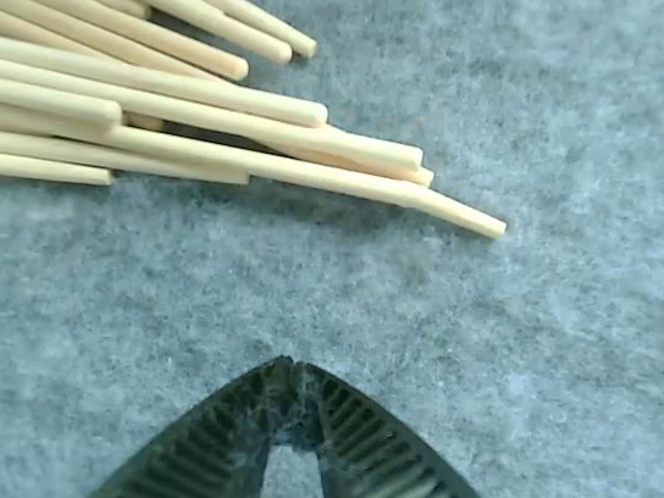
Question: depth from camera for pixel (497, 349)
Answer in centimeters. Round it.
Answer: 14 cm.

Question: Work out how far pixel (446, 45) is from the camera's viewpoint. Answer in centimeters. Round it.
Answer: 15 cm.

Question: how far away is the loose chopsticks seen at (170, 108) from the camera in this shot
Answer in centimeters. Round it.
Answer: 14 cm.

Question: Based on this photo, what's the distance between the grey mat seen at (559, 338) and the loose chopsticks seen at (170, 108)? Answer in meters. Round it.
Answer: 0.11 m.

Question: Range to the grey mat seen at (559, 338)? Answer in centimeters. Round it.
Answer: 14 cm.

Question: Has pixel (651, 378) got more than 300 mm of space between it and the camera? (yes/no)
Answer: No.

